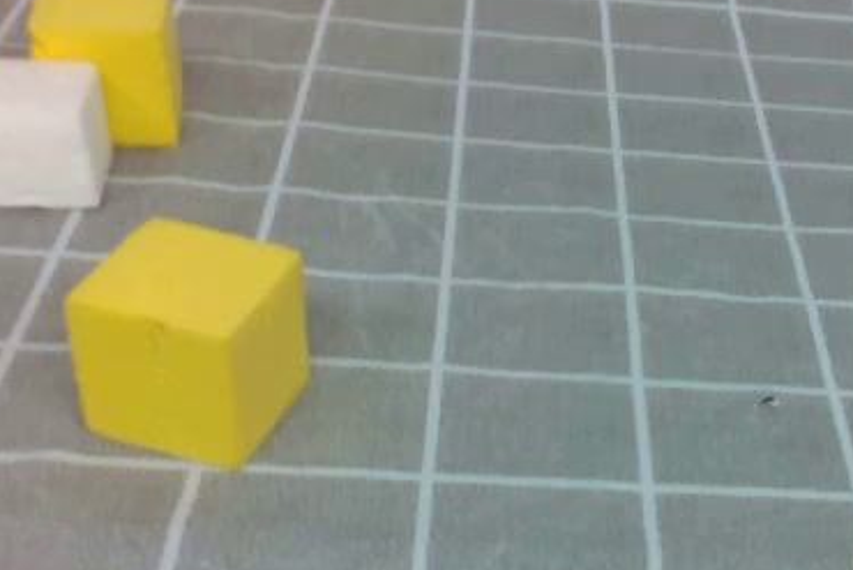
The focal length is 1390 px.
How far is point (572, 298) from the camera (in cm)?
36.4
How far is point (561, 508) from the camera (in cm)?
30.1
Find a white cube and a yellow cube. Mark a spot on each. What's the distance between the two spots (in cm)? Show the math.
White cube: at (28, 141), depth ~ 35.7 cm
Yellow cube: at (187, 326), depth ~ 27.9 cm
Offset across the image ~ 8.4 cm
Depth offset = 35.7 - 27.9 = 7.8 cm
Distance = sqrt(offset across the image**2 + depth offset**2) = sqrt(8.4**2 + 7.8**2) = 11.5 cm
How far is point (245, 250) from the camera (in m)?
0.300
